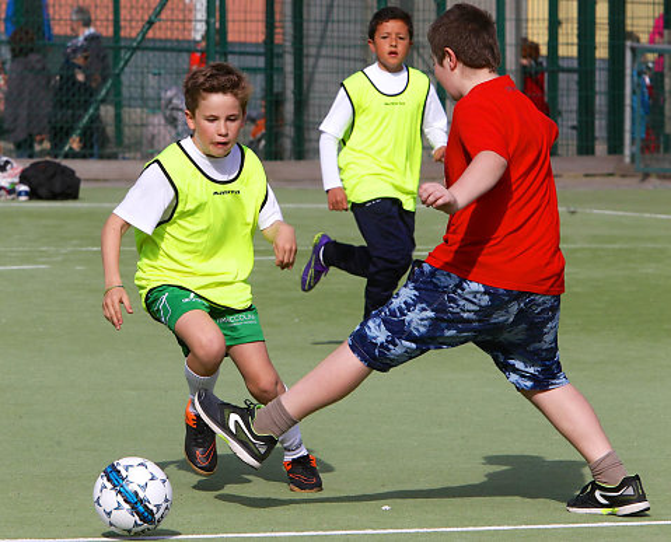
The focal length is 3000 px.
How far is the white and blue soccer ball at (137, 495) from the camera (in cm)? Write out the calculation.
Edge pixels: (92, 495), (172, 495)
Real size ≈ 25.9 cm
Apparent size = 172 - 92 = 80 px
Depth = focal length × real size / apparent size = 3000 × 25.9 / 80 = 971.2 cm
